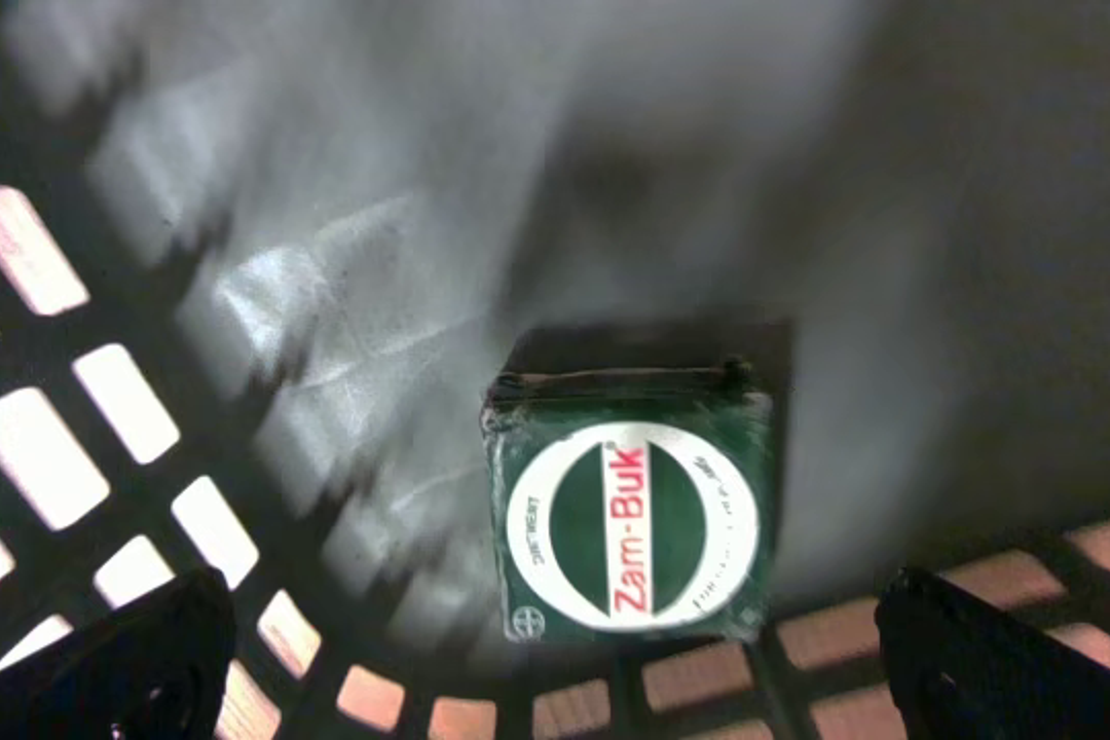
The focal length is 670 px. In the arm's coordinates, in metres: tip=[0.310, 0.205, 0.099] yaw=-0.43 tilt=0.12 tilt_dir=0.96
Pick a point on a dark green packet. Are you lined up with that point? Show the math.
Dark green packet: pixel (630, 453)
Where the gripper would land: (540, 450)
Offset right in the image ≈ 0.019 m
Offset up in the image ≈ 0.000 m
Image right, in the arm's axes = (cos(yaw), sin(yaw)) = (cos(-0.43), sin(-0.43)) = (0.909, -0.417)
Image up, in the arm's axes = (-sin(yaw), cos(yaw)) = (0.417, 0.909)
Move = offset right * image right + offset up * image up = 0.019 * (0.909, -0.417) + 0.000 * (0.417, 0.909) = (0.017, -0.008) m
Target = tip + move = (0.310, 0.205) + (0.017, -0.008) = (0.327, 0.197) m
Length of the move = sqrt(0.017^2 + (-0.008)^2) = 0.019 m
Lined up (within 0.02 m)? 0.019 < 0.02, so yes
